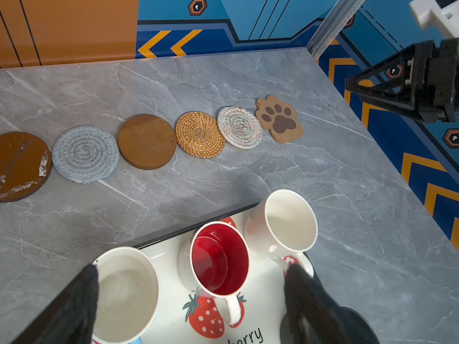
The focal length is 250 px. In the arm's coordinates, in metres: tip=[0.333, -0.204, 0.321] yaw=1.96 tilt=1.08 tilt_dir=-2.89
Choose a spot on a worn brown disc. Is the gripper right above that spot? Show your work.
Worn brown disc: pixel (146, 134)
Where the gripper would land: (139, 305)
Error right in the image ~ -0.011 m, after correcting for the viewing angle (in raw pixels, the point is right of the landing spot)
Error up in the image ~ 0.261 m
Image right, in the arm's axes = (cos(yaw), sin(yaw)) = (cos(1.96), sin(1.96)) = (-0.379, 0.925)
Image up, in the arm's axes = (-sin(yaw), cos(yaw)) = (-0.925, -0.379)
Move = error right * image right + error up * image up = -0.011 * (-0.379, 0.925) + 0.261 * (-0.925, -0.379) = (-0.237, -0.109) m
Target = tip + move = (0.333, -0.204) + (-0.237, -0.109) = (0.096, -0.313) m
Distance to move = sqrt((-0.237)**2 + (-0.109)**2) = 0.261 m
Lined up (within 0.02 m)? 0.261 >= 0.02, so no
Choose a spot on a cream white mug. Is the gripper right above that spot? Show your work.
Cream white mug: pixel (273, 238)
Where the gripper would land: (139, 305)
Error right in the image ~ 0.168 m
Error up in the image ~ 0.072 m
Image right, in the arm's axes = (cos(yaw), sin(yaw)) = (cos(1.96), sin(1.96)) = (-0.379, 0.925)
Image up, in the arm's axes = (-sin(yaw), cos(yaw)) = (-0.925, -0.379)
Move = error right * image right + error up * image up = 0.168 * (-0.379, 0.925) + 0.072 * (-0.925, -0.379) = (-0.130, 0.128) m
Target = tip + move = (0.333, -0.204) + (-0.130, 0.128) = (0.203, -0.076) m
Distance to move = sqrt((-0.130)**2 + 0.128**2) = 0.182 m
Lined up (within 0.02 m)? 0.182 >= 0.02, so no
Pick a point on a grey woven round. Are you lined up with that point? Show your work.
Grey woven round: pixel (85, 151)
Where the gripper would land: (139, 305)
Error right in the image ~ -0.111 m
Error up in the image ~ 0.215 m
Image right, in the arm's axes = (cos(yaw), sin(yaw)) = (cos(1.96), sin(1.96)) = (-0.379, 0.925)
Image up, in the arm's axes = (-sin(yaw), cos(yaw)) = (-0.925, -0.379)
Move = error right * image right + error up * image up = -0.111 * (-0.379, 0.925) + 0.215 * (-0.925, -0.379) = (-0.157, -0.184) m
Target = tip + move = (0.333, -0.204) + (-0.157, -0.184) = (0.176, -0.388) m
Distance to move = sqrt((-0.157)**2 + (-0.184)**2) = 0.242 m
Lined up (within 0.02 m)? 0.242 >= 0.02, so no
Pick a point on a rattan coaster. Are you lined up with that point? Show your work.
Rattan coaster: pixel (200, 139)
Where the gripper would land: (139, 305)
Error right in the image ~ 0.097 m
Error up in the image ~ 0.271 m
Image right, in the arm's axes = (cos(yaw), sin(yaw)) = (cos(1.96), sin(1.96)) = (-0.379, 0.925)
Image up, in the arm's axes = (-sin(yaw), cos(yaw)) = (-0.925, -0.379)
Move = error right * image right + error up * image up = 0.097 * (-0.379, 0.925) + 0.271 * (-0.925, -0.379) = (-0.287, -0.013) m
Target = tip + move = (0.333, -0.204) + (-0.287, -0.013) = (0.046, -0.217) m
Distance to move = sqrt((-0.287)**2 + (-0.013)**2) = 0.287 m
Lined up (within 0.02 m)? 0.287 >= 0.02, so no
